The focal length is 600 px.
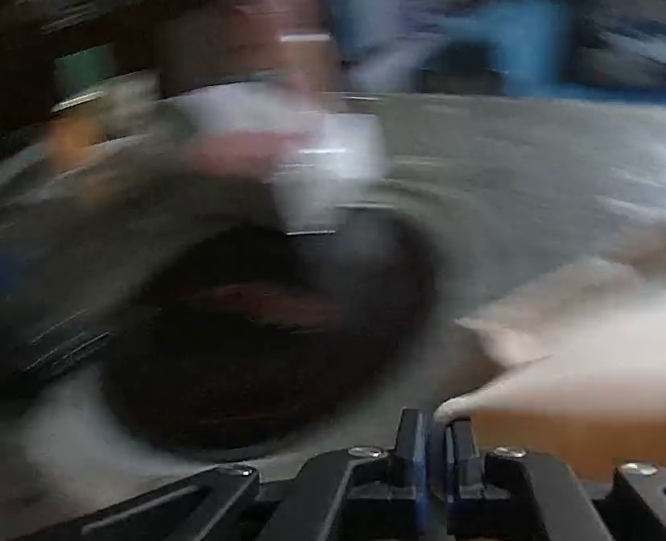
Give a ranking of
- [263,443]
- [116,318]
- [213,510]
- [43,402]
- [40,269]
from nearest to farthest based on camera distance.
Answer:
[213,510], [263,443], [43,402], [116,318], [40,269]

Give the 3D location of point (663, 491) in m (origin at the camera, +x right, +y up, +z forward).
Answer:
(0.047, -0.033, 0.074)

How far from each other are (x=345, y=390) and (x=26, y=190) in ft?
1.994

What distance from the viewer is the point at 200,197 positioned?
54.2 centimetres

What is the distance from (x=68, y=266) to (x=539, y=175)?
402 millimetres

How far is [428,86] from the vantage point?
1.295 meters

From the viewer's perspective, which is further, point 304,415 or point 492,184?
point 492,184

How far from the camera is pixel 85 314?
0.429 meters

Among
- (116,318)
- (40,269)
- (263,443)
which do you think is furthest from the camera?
(40,269)

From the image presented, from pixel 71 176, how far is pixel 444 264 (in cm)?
53.7

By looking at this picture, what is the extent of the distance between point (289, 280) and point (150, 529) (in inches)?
12.72

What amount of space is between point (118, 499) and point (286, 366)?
117mm

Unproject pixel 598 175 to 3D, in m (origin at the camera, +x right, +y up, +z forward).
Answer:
(0.194, 0.071, 0.408)

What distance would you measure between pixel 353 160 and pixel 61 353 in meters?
0.264

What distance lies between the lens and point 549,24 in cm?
143.7

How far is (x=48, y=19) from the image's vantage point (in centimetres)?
350.7

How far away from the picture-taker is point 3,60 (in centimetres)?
373.2

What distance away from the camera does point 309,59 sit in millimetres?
574

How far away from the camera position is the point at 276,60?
551mm

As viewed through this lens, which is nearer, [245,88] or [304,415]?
[304,415]

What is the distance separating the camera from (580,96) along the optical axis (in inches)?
53.54

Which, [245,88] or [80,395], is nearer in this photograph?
[80,395]

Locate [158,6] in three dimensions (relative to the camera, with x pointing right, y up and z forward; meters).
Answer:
(-0.800, 1.141, 2.385)
